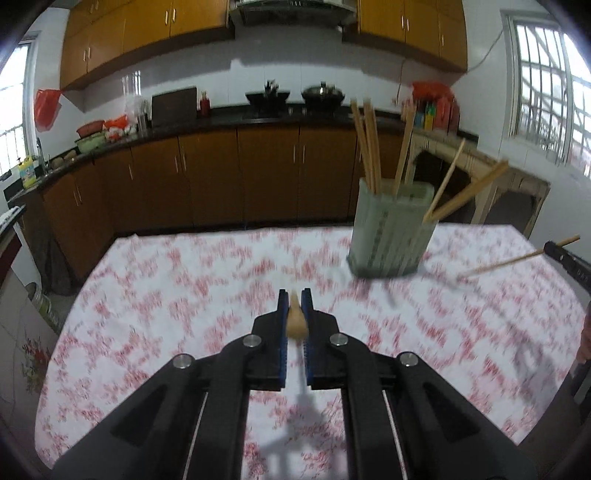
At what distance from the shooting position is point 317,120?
124.3cm

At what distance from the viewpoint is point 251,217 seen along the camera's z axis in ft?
5.180

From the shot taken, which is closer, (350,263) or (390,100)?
(350,263)

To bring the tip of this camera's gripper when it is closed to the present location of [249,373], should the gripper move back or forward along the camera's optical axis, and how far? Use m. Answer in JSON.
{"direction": "back", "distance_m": 0.063}

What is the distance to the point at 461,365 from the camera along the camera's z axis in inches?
8.20

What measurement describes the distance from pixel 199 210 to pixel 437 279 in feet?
4.913

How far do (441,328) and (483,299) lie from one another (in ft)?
0.447

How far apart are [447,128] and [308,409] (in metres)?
2.177

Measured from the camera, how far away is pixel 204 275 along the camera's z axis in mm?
347

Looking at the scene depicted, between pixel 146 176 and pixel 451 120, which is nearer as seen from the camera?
pixel 146 176

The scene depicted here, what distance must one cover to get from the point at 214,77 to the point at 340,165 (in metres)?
1.267

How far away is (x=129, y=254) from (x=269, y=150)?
1.121 metres

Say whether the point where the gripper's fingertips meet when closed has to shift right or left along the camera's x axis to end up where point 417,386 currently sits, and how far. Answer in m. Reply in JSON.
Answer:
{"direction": "right", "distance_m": 0.039}

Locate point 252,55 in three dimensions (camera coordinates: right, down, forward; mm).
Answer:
(-337, -1489, 1342)

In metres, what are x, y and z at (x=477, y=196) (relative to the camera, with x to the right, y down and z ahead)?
(0.861, -0.212, 0.802)

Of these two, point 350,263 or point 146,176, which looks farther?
point 146,176

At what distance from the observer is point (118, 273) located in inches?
13.08

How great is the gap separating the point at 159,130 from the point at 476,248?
6.034 ft

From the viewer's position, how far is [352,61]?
4.709 feet

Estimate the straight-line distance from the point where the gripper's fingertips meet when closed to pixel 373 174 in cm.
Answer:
18.9

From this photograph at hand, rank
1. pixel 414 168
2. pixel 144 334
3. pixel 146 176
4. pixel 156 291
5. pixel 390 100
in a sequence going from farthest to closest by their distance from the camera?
1. pixel 390 100
2. pixel 414 168
3. pixel 146 176
4. pixel 156 291
5. pixel 144 334

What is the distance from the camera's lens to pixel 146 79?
4.168ft

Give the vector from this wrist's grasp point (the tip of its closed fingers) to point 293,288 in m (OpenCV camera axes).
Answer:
(-0.002, 0.036, 0.204)

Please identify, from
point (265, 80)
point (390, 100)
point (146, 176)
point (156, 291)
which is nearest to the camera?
point (156, 291)

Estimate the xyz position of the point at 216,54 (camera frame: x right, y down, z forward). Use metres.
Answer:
(-0.633, -1.510, 1.288)

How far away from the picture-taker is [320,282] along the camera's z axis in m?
0.346

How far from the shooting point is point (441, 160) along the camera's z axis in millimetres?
1442
